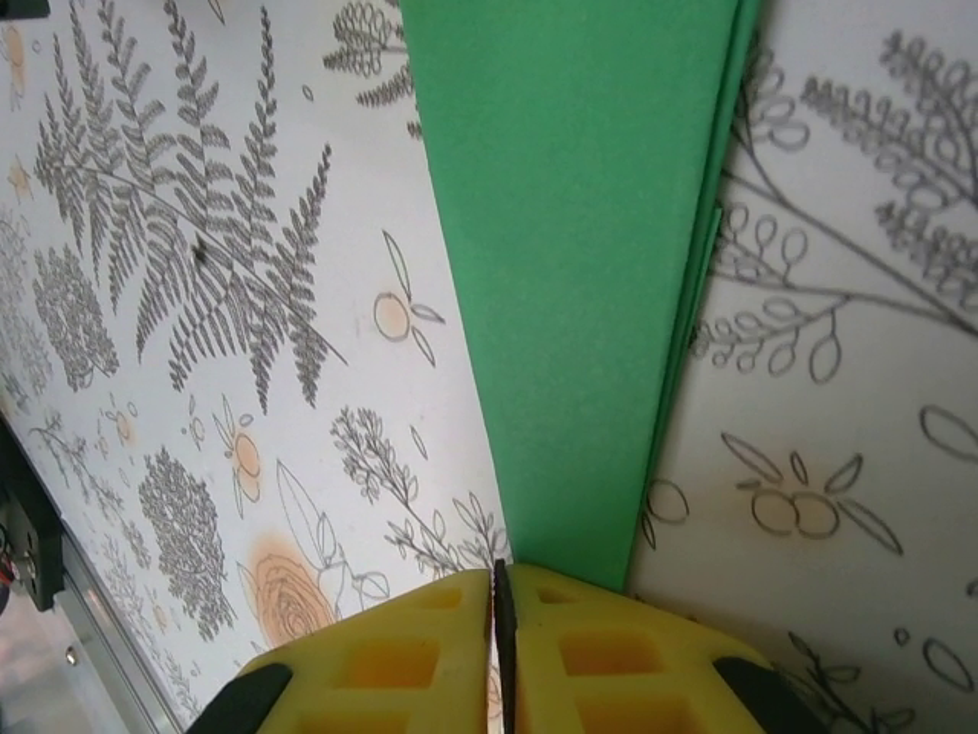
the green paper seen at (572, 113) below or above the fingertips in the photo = above
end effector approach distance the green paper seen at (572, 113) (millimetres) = 6
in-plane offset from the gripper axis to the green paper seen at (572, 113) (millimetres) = right 8, up 69
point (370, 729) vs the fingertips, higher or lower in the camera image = lower
